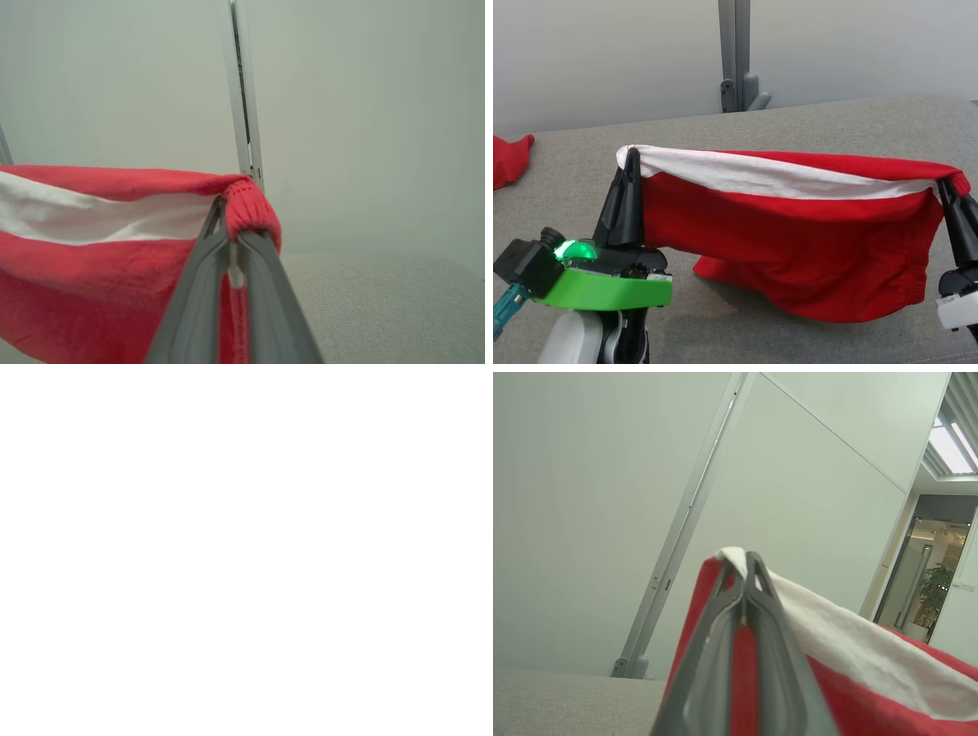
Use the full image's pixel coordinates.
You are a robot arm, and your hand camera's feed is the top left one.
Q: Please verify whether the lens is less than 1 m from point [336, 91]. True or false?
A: True
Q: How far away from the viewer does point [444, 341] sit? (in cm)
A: 33.6 cm
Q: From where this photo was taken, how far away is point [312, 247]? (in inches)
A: 35.0 in
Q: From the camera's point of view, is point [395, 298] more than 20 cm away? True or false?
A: True
